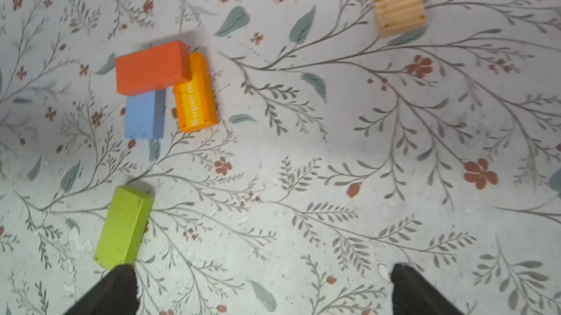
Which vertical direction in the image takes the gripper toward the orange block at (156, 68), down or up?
up
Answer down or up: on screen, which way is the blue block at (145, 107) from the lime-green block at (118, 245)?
up
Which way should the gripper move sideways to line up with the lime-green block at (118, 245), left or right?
left
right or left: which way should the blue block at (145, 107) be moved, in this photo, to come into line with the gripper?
right
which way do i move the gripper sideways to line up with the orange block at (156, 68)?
left
